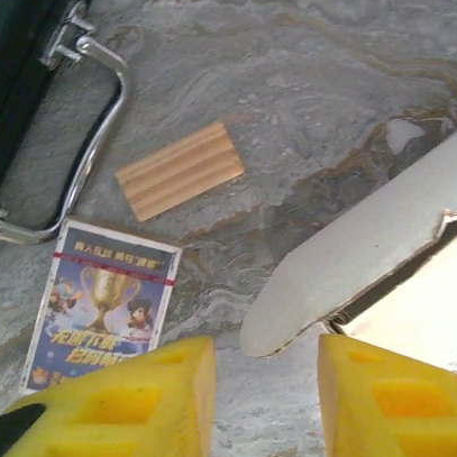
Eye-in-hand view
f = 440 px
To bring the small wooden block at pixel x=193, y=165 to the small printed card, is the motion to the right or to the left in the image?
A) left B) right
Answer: A
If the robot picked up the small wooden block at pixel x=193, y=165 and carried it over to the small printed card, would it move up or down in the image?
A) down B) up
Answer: A
